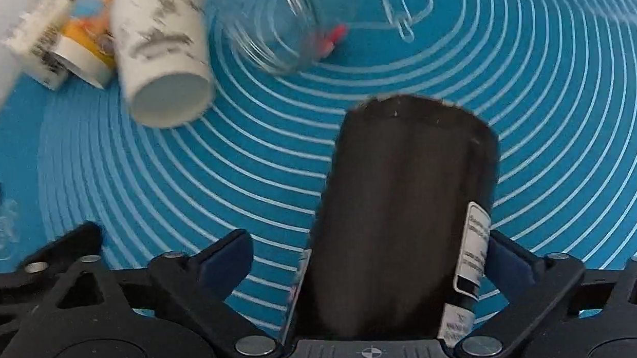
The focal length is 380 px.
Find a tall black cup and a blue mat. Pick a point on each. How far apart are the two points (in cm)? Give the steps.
Tall black cup: pixel (403, 222), depth ~ 9.1 cm
Blue mat: pixel (578, 41), depth ~ 21.5 cm
Offset across the image ~ 15.2 cm
Depth offset = 21.5 - 9.1 = 12.4 cm
Straight-line distance = sqrt(offset across the image**2 + depth offset**2) = sqrt(15.2**2 + 12.4**2) = 19.6 cm
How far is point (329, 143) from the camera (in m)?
0.192
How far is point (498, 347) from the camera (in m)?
0.057
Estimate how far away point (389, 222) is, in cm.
9.1
